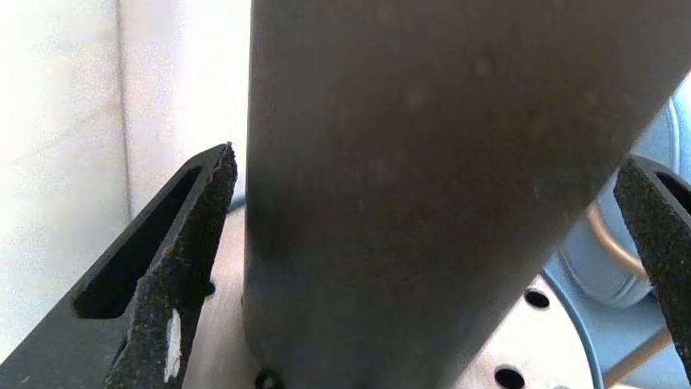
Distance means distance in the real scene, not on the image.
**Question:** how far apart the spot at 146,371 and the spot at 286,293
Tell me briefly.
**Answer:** About 3.1 cm.

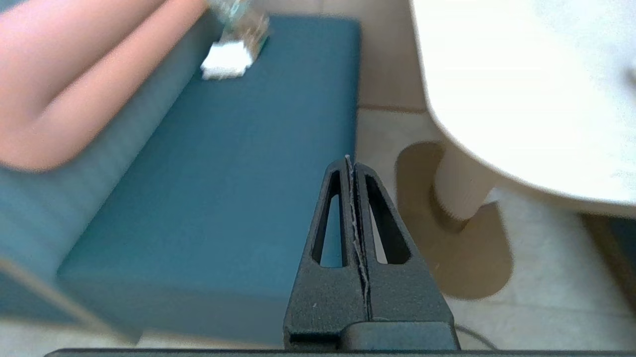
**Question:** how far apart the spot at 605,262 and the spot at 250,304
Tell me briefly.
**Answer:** About 127.3 cm.

